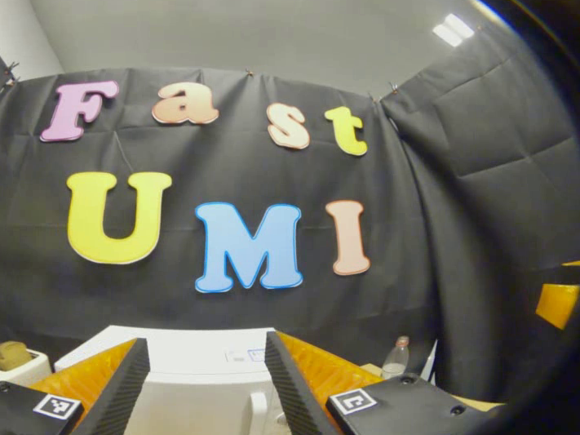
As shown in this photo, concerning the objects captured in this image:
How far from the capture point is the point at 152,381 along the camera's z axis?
0.848 feet

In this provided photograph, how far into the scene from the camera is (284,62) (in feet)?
7.74

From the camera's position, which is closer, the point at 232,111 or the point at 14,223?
the point at 14,223

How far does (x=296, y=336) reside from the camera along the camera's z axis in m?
0.76

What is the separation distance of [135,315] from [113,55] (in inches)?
122.48

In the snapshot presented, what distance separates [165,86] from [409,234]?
126.1cm

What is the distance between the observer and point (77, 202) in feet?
1.98

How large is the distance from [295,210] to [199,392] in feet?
2.39

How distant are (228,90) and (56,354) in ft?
4.34

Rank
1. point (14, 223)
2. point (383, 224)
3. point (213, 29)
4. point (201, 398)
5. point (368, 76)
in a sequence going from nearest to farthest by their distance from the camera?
1. point (201, 398)
2. point (14, 223)
3. point (383, 224)
4. point (213, 29)
5. point (368, 76)

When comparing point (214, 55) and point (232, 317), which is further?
point (214, 55)

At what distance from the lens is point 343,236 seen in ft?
3.12

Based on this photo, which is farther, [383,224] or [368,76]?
[368,76]

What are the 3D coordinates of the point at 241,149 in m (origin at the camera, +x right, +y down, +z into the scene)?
(-0.169, -0.282, 0.914)

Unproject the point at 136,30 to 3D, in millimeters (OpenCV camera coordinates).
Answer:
(-1365, -2334, 1733)

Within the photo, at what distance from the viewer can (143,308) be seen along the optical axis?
64.7cm

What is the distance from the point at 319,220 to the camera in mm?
954

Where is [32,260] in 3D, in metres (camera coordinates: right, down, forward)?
(-0.752, 0.155, 0.482)

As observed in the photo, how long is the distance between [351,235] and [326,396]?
2.993ft

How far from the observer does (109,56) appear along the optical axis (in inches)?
74.63

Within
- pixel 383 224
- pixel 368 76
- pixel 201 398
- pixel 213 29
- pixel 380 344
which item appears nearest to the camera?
pixel 201 398

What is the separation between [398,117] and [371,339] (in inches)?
44.97

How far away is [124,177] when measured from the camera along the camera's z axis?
27.94 inches
